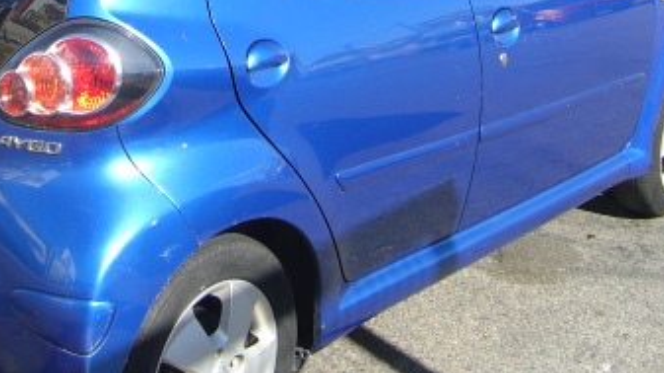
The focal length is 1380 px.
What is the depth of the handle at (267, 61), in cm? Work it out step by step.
Edge pixels: (267, 40), (267, 88)
True size ≈ 9.6 cm
Apparent size = 88 - 40 = 48 px
Depth = focal length × true size / apparent size = 1380 × 9.6 / 48 = 276.0 cm
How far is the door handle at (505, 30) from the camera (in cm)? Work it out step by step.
Edge pixels: (505, 8), (505, 47)
True size ≈ 9.6 cm
Apparent size = 47 - 8 = 39 px
Depth = focal length × true size / apparent size = 1380 × 9.6 / 39 = 339.7 cm
